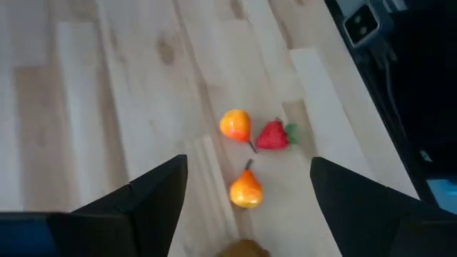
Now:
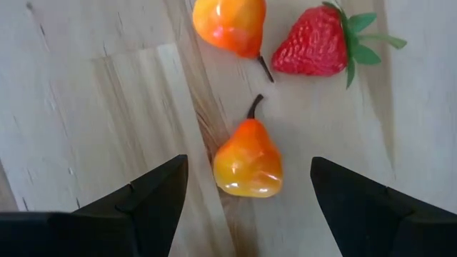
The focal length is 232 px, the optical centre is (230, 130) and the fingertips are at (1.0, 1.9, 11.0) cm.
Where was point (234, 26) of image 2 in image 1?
[238, 129]
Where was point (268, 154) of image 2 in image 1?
[255, 184]
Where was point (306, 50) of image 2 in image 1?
[269, 138]
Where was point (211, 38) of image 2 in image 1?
[228, 134]
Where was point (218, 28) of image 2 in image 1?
[231, 130]
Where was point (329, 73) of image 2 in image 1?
[280, 148]
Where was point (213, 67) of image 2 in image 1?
[228, 146]
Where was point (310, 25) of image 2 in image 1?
[269, 128]
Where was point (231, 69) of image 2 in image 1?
[237, 148]
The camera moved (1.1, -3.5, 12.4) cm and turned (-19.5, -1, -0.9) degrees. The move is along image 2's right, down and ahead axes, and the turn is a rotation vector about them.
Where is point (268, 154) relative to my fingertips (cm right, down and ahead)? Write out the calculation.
In image 1: (255, 184)
Lens distortion: small
With the camera's turn undone = (255, 184) rotated by (19.5, 1, 0.9) degrees = (258, 104)
Parallax in y = 104 - 154 = -50 px
Pixels from centre = 104 - 130 = -26 px
Depth = (focal length × move down - pixels from centre × move ahead) / parallax = (232 × (-3.5) - (-26) × 12.4) / (-50) = (-812 - (-322.4)) / (-50) = -489.6 / (-50) = 9.8 cm
Right of the camera = (x - centre x) × depth / focal length = (268 - 230) × 9.8 / 232 = 1.6 cm
Down from the camera = (y - centre y) × depth / focal length = (154 - 130) × 9.8 / 232 = 1.0 cm
From the fingertips = (right, down, depth) - fingertips = (1.6, 1.0, 9.8) - (1.0, 1.9, 11.0) = (0.6, -0.9, -1.2) cm
Would closing now pinch that exact spot? maybe
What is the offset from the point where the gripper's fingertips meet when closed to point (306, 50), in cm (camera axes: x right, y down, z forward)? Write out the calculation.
In image 1: (269, 138)
Lens distortion: small
With the camera's turn undone = (269, 138) rotated by (19.5, 1, 0.9) degrees = (276, 57)
Parallax in x = 276 - 306 = -30 px
Pixels from centre = 276 - 230 = 46 px
Depth = (focal length × move right - pixels from centre × move ahead) / parallax = (232 × 1.1 - 46 × 12.4) / (-30) = (255.2 - 570.4) / (-30) = -315.2 / (-30) = 10.5 cm
Right of the camera = (x - centre x) × depth / focal length = (306 - 230) × 10.5 / 232 = 3.4 cm
Down from the camera = (y - centre y) × depth / focal length = (50 - 130) × 10.5 / 232 = -3.6 cm
From the fingertips = (right, down, depth) - fingertips = (3.4, -3.6, 10.5) - (1.0, 1.9, 11.0) = (2.4, -5.5, -0.5) cm
Would closing now pinch that exact spot? no
